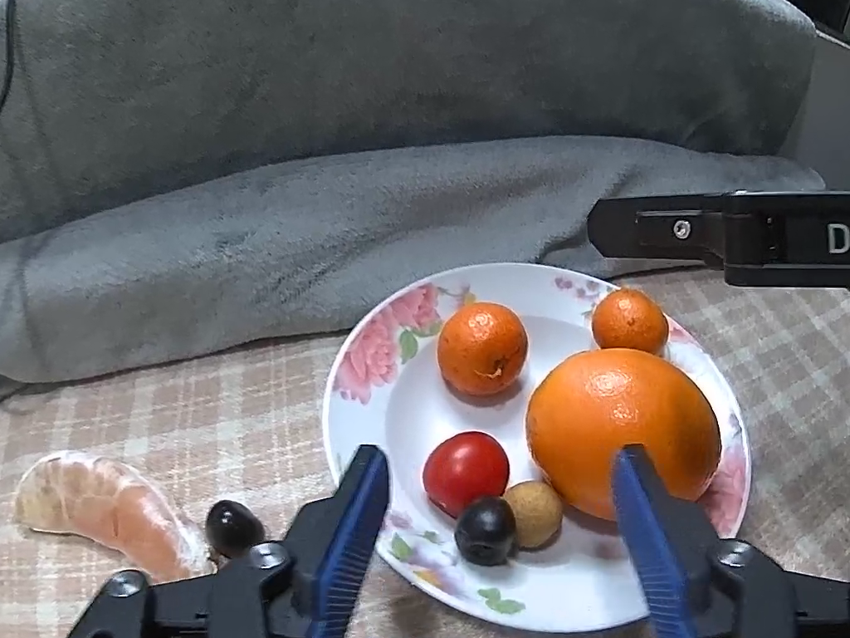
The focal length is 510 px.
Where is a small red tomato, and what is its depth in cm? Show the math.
Pixel: (467, 468)
Opposite edges: (426, 490), (505, 451)
Span in the image = sqrt((505 - 426)**2 + (490 - 451)**2) = 88 px
Physical span ~ 3.3 cm
Depth = focal length * physical span / span in the image = 510 * 3.3 / 88 = 19.1 cm
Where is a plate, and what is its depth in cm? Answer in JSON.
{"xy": [388, 396], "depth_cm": 21.0}
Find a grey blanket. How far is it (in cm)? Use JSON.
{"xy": [260, 126], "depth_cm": 22.1}
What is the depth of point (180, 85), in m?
0.186
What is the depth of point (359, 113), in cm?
24.1
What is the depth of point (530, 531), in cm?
16.9
